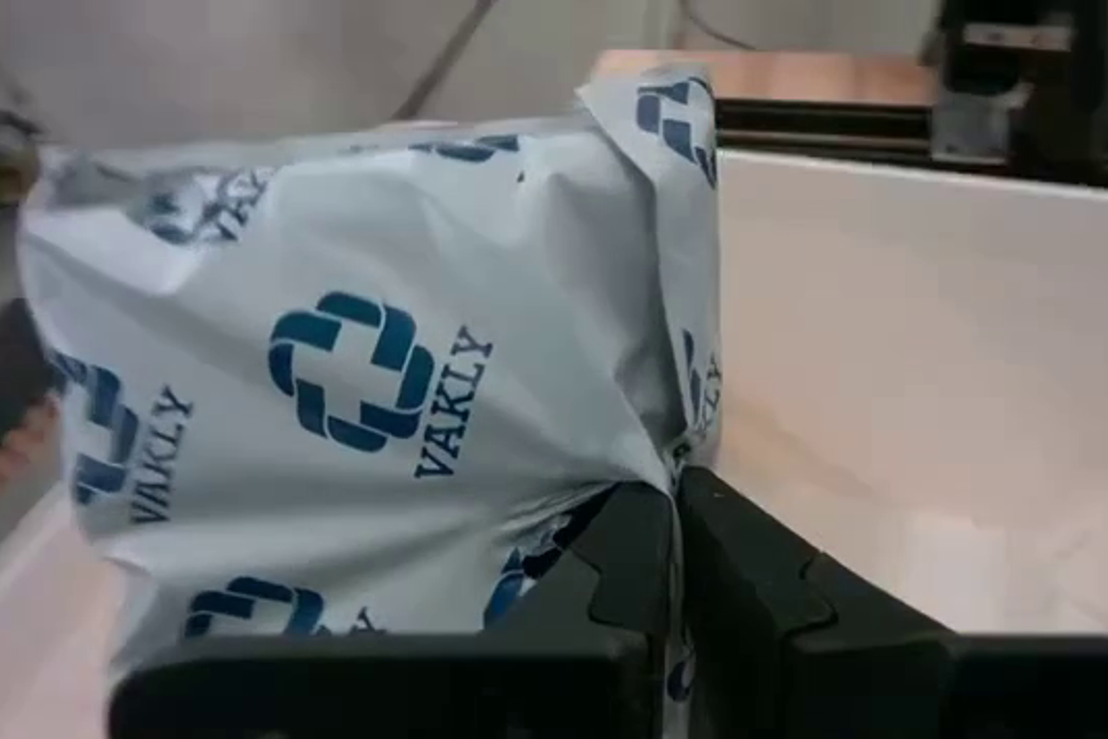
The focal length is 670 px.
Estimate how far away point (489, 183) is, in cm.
9.6
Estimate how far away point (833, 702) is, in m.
0.048
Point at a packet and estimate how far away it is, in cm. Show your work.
Position in the image: (382, 373)
Opposite edges: (66, 422), (720, 329)
Size in the image = sqrt((720 - 66)^2 + (422 - 329)^2) = 661 px
True size ≈ 9.7 cm
Distance from the camera = focal length * true size / size in the image = 670 * 9.7 / 661 = 9.8 cm
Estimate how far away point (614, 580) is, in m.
0.068
